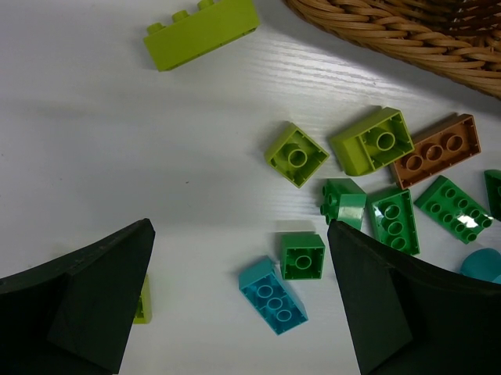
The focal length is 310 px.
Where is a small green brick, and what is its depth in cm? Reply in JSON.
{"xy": [444, 202], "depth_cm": 24.5}
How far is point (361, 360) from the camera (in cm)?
10.8
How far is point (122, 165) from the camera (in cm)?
22.2
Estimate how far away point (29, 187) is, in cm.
22.3
